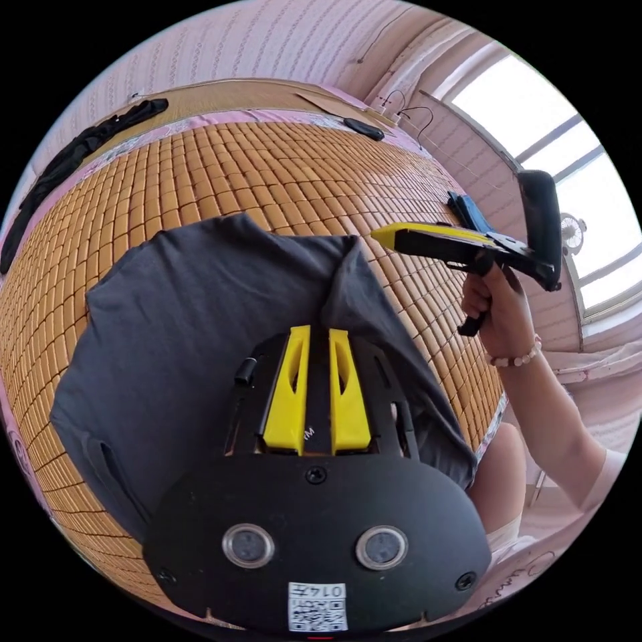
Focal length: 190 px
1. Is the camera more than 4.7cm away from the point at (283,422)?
yes
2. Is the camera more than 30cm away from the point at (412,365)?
no
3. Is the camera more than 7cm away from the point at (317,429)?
yes
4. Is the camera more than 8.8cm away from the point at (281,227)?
yes
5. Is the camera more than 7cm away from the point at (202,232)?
yes
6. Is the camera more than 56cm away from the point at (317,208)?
no
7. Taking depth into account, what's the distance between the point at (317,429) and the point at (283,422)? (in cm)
11.0
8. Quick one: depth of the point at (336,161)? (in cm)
28.6
